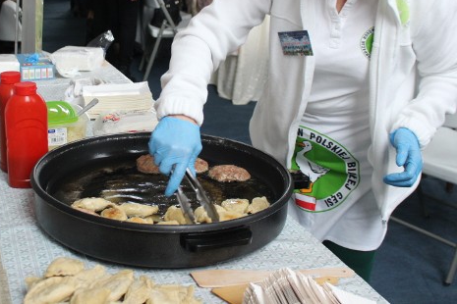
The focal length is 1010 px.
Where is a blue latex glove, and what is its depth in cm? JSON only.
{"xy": [175, 149], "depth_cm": 192.0}
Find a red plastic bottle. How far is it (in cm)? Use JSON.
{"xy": [25, 132], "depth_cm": 209.3}
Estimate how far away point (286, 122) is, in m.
2.40
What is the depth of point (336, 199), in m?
2.42
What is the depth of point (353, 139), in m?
2.38
